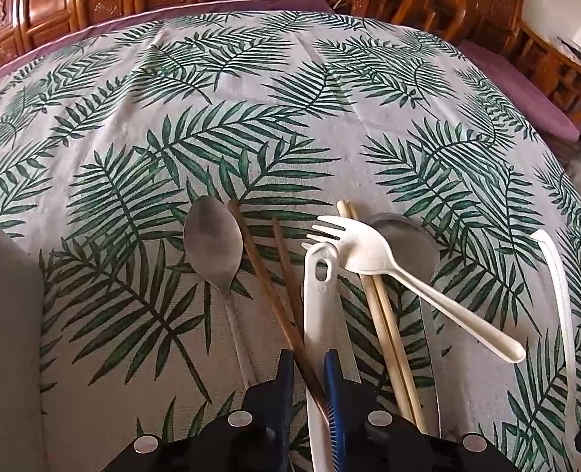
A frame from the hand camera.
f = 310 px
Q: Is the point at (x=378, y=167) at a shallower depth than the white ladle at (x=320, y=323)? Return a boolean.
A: False
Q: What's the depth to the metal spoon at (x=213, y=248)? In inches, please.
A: 6 inches
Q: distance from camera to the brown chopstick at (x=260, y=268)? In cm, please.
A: 15 centimetres
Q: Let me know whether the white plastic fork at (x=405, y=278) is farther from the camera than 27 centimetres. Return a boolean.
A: False
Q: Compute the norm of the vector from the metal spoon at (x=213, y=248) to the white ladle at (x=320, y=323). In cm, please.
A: 6 centimetres
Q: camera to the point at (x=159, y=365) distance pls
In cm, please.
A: 12 centimetres
